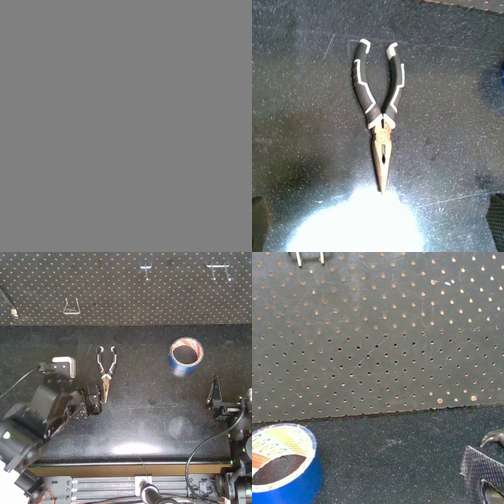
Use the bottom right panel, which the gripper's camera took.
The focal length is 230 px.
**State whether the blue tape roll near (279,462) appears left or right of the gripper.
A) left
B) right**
A

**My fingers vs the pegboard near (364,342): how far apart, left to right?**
right: 0.7 cm

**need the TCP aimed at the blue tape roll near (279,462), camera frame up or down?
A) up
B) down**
B

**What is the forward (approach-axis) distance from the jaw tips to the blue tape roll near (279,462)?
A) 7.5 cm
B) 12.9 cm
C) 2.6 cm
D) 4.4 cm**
B

